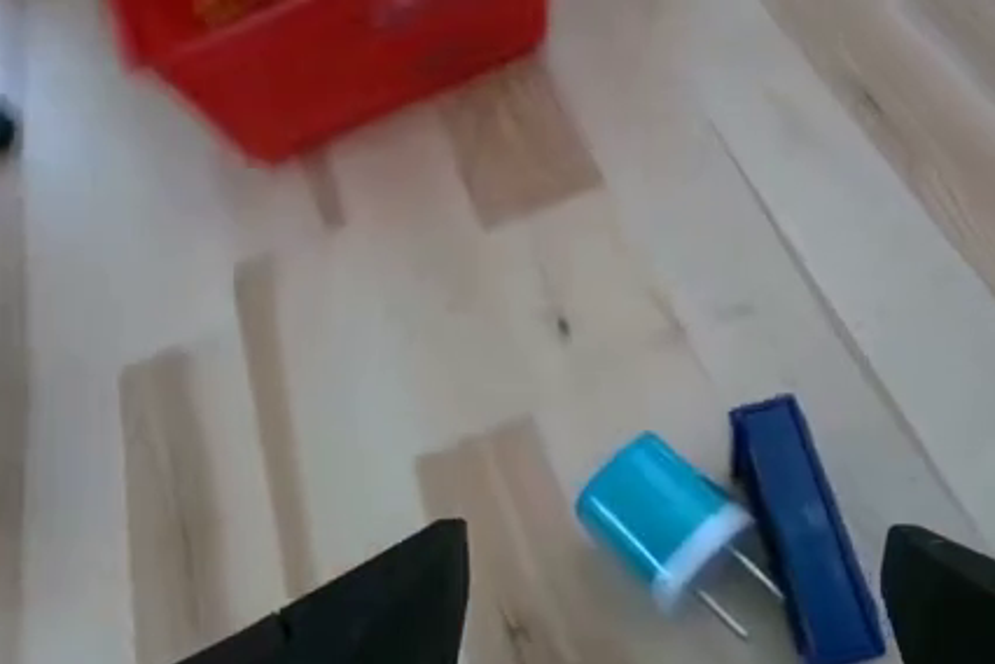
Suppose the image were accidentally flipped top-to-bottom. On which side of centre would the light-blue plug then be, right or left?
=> Right
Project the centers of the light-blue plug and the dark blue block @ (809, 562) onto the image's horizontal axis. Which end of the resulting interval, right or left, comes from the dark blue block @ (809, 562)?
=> Right
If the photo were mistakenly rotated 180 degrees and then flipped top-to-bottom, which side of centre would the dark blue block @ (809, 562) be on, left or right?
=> Left
